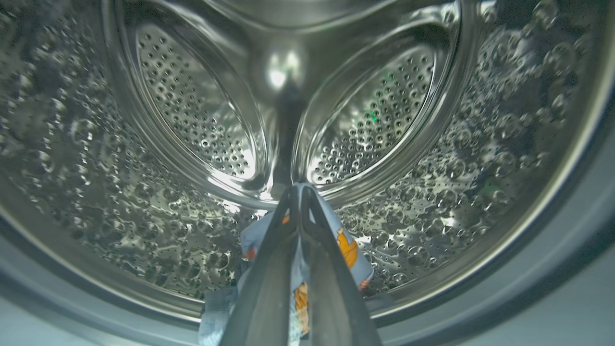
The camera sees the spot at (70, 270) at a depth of 6.5 in.
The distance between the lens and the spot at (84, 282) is 6.6 in.
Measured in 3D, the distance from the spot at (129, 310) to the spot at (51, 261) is 2.6 in.
